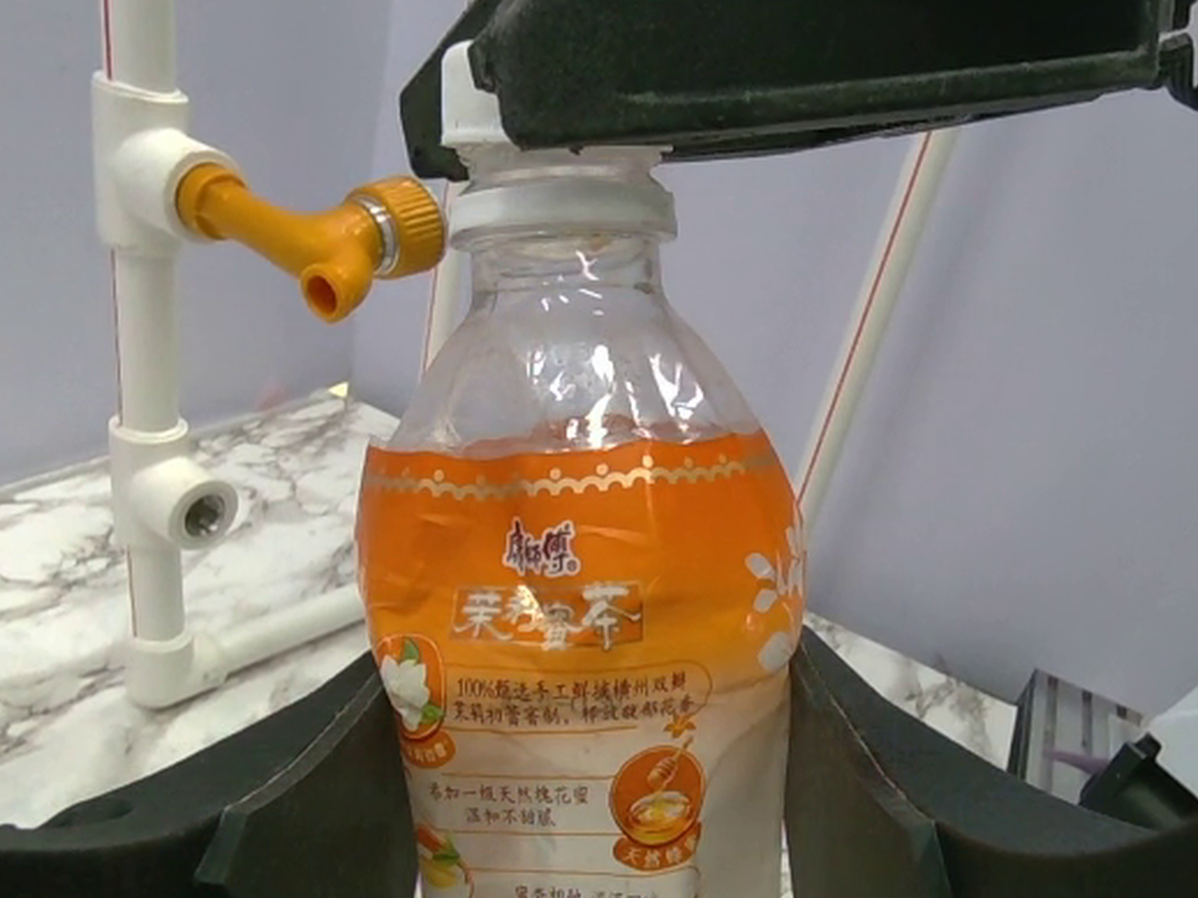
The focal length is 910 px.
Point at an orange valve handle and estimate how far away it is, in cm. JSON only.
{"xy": [387, 232], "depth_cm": 35.1}
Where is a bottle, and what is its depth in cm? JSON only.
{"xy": [581, 554], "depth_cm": 10.3}
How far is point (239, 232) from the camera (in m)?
0.343
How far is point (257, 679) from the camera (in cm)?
55.2
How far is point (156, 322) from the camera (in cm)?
39.9
